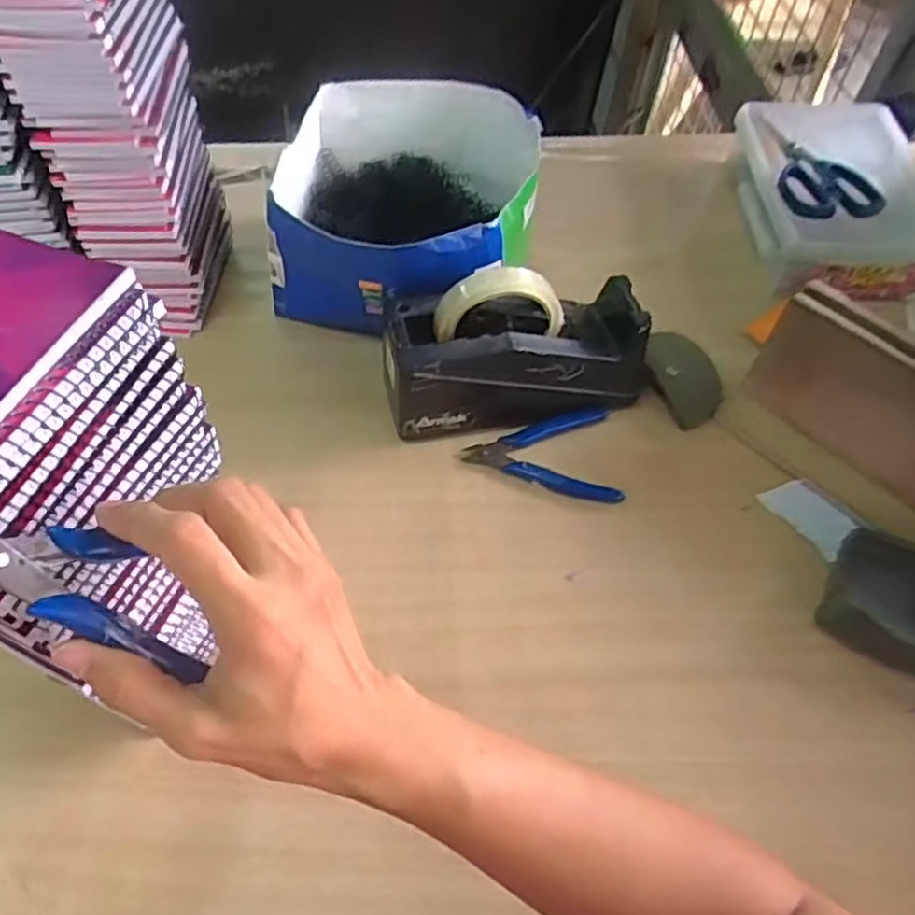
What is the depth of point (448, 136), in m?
0.602
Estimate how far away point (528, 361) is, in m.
0.552
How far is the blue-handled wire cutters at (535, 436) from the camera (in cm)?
59.4
